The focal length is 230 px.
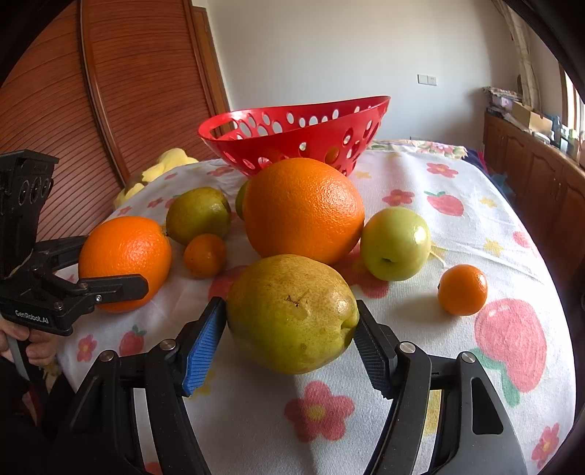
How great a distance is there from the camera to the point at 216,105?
116.1 cm

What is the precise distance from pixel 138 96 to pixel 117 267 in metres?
1.022

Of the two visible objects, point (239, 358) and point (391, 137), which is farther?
point (391, 137)

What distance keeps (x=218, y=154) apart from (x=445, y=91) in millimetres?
2114

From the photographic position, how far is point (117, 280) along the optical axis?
0.118 m

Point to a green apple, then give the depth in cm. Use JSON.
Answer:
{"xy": [395, 242], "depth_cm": 12.2}

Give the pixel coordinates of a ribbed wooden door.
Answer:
[109, 91]

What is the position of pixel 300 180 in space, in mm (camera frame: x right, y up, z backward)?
(9, 37, -131)

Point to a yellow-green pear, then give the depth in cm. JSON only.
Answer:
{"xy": [292, 314], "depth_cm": 8.2}

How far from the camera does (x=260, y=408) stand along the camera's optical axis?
9.6 centimetres

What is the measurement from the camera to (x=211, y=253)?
169 millimetres

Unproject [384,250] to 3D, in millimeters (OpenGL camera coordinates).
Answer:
(59, -5, -126)

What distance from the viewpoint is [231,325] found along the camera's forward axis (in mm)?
96

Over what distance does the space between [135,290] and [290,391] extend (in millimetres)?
120

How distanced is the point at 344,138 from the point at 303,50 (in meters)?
2.050

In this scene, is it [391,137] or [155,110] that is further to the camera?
[391,137]

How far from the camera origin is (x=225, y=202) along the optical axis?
203 millimetres

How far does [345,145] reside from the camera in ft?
0.635

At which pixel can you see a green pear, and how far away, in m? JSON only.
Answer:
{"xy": [197, 216], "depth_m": 0.185}

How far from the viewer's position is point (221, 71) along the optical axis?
5.884 ft

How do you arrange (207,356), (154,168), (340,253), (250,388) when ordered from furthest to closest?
(154,168)
(340,253)
(250,388)
(207,356)
